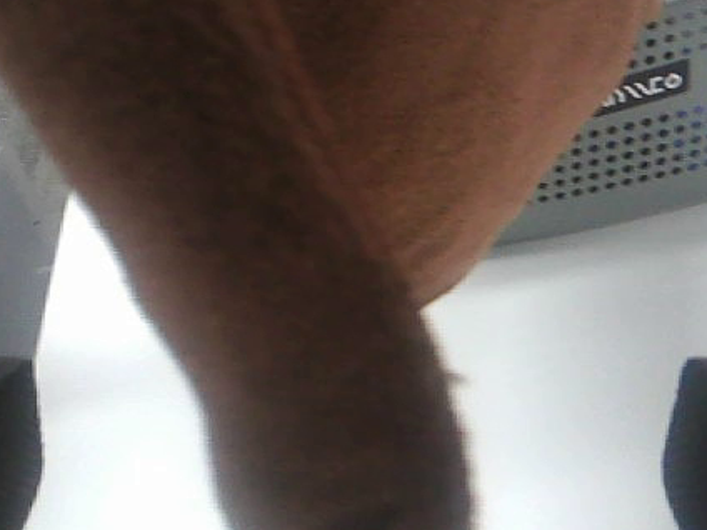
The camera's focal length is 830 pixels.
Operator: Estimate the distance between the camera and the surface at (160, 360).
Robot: 51.7 centimeters
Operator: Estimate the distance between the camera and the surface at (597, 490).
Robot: 39.9 centimeters
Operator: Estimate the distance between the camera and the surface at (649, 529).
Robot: 38.2 centimeters
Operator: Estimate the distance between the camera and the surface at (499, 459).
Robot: 42.1 centimeters
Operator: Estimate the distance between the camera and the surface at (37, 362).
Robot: 53.7 centimeters
